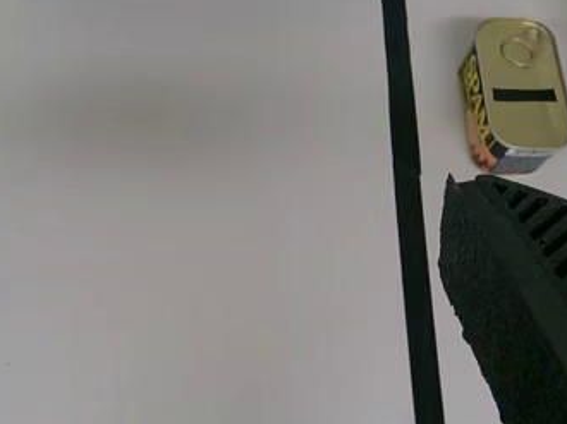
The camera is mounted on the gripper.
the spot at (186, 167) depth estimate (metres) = 0.47
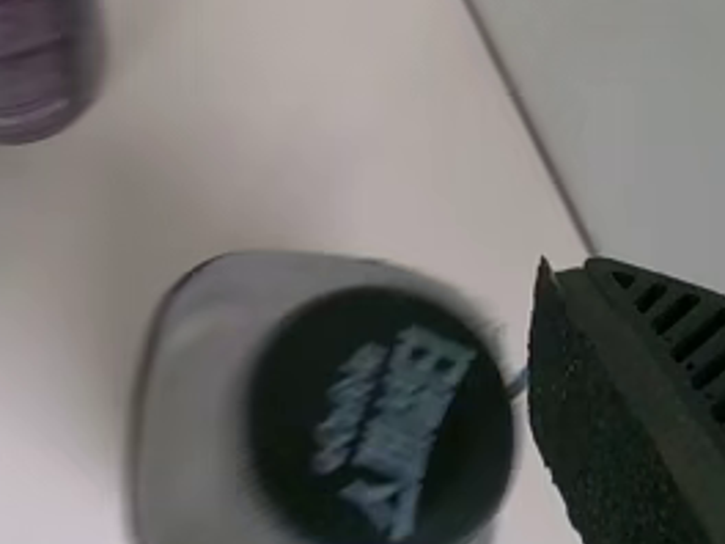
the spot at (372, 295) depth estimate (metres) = 0.15
